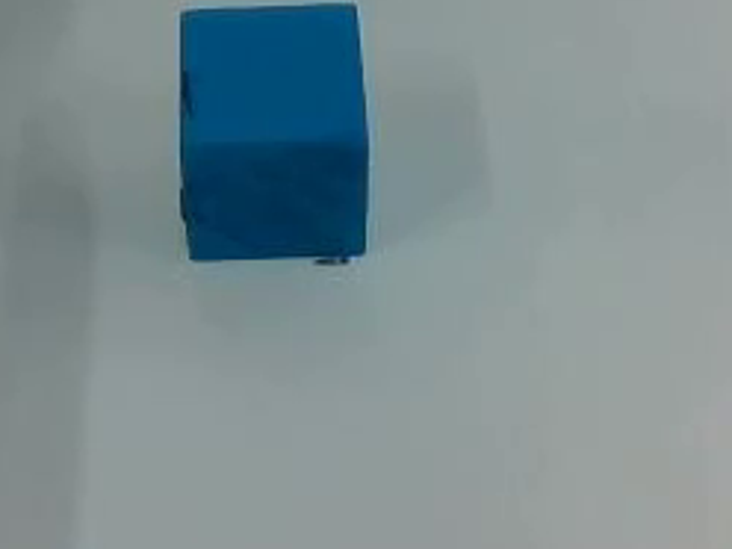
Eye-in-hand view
Any idea how wide the blue cube is, in metres? Reply in plain English.
Answer:
0.047 m or so.
I'd like the real length of the blue cube, please. (Unit: metres) Reply in plain English.
Answer:
0.067 m, roughly.
